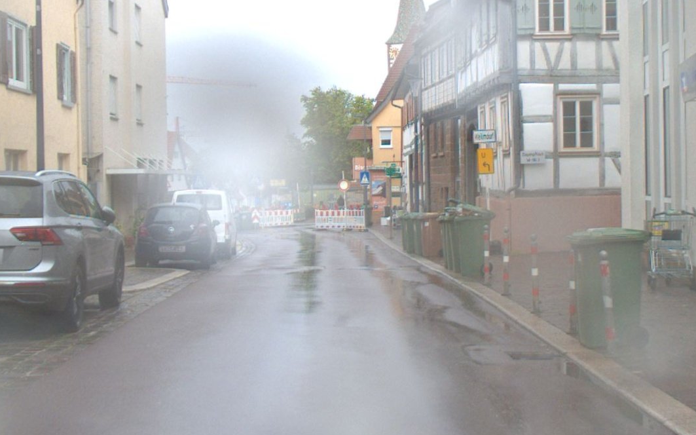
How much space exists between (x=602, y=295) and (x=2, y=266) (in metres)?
5.74

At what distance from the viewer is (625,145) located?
2120 cm

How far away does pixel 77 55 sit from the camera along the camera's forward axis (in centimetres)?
2988

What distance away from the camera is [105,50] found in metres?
33.9

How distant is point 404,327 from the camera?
11766mm

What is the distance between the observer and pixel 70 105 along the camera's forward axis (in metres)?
28.9

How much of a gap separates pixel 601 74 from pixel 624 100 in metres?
4.93

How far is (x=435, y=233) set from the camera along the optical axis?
27031mm

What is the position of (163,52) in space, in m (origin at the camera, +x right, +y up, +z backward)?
(-7.82, 6.69, -44.77)

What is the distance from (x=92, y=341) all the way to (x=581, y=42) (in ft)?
60.0

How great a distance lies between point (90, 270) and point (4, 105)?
13142 mm

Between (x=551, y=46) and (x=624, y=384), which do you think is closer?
(x=624, y=384)

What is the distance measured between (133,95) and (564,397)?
30333 mm

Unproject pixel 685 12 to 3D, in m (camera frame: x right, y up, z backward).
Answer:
(5.41, 3.13, -16.75)

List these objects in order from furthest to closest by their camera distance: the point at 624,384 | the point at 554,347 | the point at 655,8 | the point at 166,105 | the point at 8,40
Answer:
the point at 166,105
the point at 8,40
the point at 655,8
the point at 554,347
the point at 624,384

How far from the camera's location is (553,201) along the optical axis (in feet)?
85.2

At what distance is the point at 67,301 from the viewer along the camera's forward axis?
34.9ft

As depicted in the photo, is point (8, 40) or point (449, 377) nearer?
point (449, 377)

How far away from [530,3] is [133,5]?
55.7 ft

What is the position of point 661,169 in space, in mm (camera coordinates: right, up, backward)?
(5540, 806, -18572)

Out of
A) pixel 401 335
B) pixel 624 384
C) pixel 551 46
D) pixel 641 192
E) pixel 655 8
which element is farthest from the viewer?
pixel 551 46

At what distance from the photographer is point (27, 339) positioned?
1073 centimetres

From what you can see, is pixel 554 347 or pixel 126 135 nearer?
pixel 554 347
